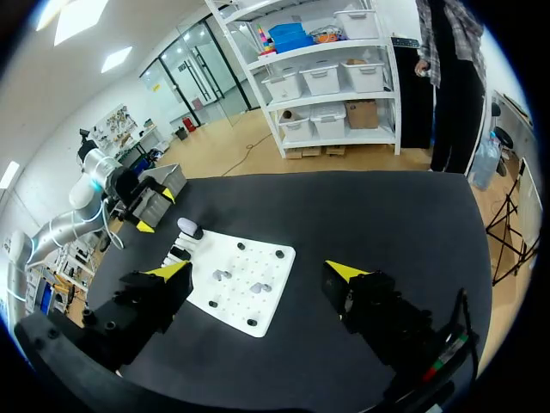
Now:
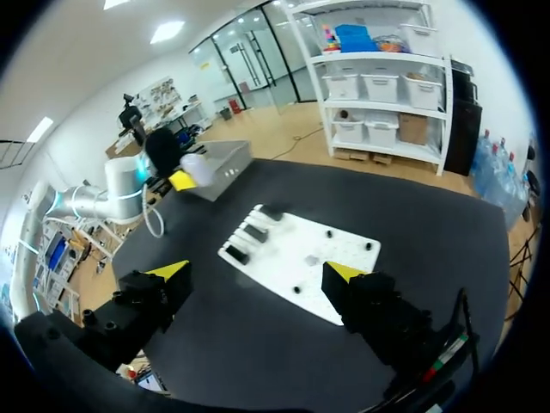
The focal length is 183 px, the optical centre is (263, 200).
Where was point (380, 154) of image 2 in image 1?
[332, 146]
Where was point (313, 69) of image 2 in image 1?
[251, 76]
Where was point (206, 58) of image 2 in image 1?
[157, 79]
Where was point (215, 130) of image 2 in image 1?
[173, 152]
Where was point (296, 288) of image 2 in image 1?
[212, 302]
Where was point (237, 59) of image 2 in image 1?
[186, 77]
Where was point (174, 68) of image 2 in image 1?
[128, 94]
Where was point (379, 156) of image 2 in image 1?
[331, 148]
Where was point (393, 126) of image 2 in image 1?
[339, 116]
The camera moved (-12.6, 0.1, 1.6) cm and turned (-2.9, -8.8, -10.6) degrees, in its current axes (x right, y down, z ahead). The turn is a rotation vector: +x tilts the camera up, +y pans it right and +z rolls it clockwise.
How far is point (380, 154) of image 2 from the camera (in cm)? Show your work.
In image 1: (332, 146)
Lens distortion: too large to triangulate
Depth by eye ≈ 142.7 cm
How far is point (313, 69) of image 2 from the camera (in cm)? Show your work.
In image 1: (251, 76)
Lens distortion: too large to triangulate
Depth by eye ≈ 116.4 cm
